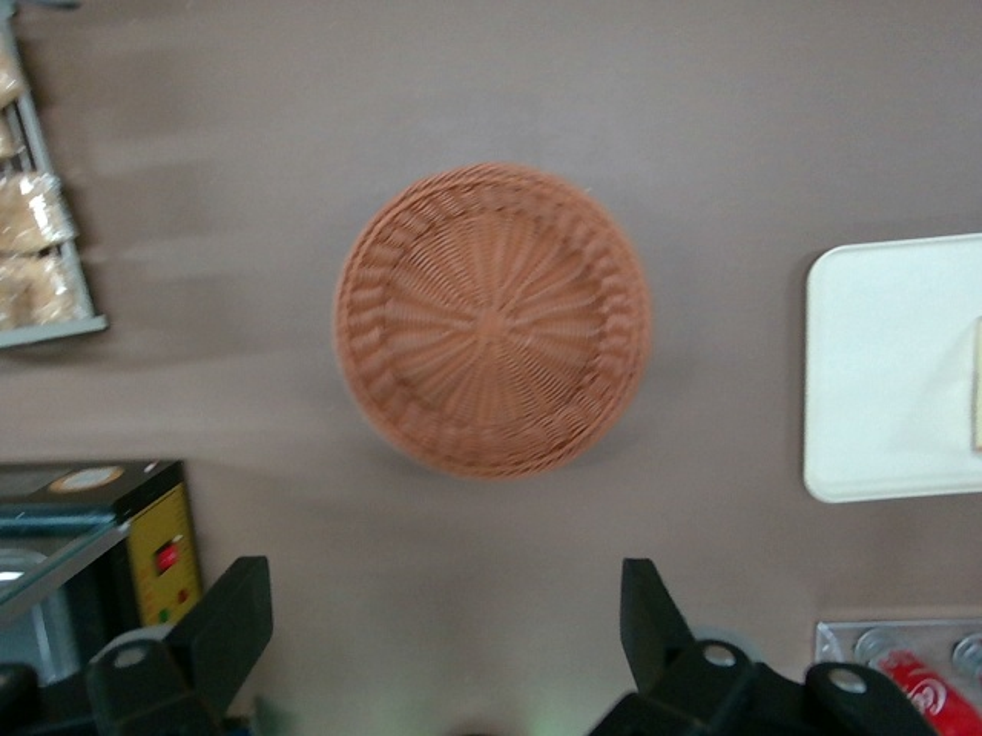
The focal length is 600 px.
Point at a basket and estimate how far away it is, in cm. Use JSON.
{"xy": [491, 321], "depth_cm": 59.2}
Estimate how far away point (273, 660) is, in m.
0.69
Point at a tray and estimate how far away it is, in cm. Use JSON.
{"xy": [890, 370], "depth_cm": 59.8}
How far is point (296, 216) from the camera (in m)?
0.59
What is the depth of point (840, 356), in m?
0.60
